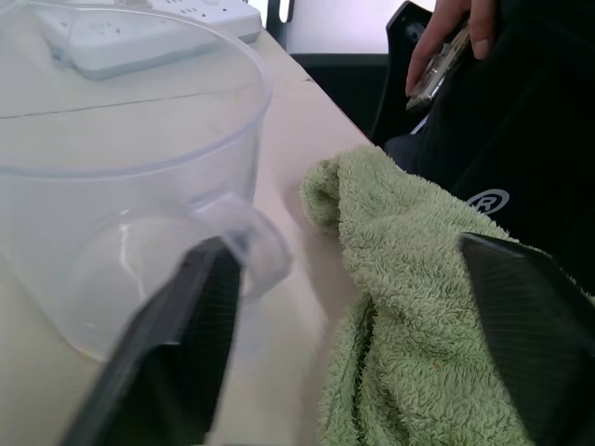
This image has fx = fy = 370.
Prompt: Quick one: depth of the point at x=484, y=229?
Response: 16.8 centimetres.

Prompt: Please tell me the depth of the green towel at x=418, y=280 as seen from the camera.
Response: 14.5 centimetres.

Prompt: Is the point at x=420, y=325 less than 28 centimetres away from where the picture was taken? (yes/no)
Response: Yes.

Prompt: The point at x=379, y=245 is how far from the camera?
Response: 16.2 centimetres.

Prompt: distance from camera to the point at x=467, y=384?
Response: 12.7 centimetres.

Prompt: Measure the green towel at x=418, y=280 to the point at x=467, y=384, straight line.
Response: 4.0 centimetres.

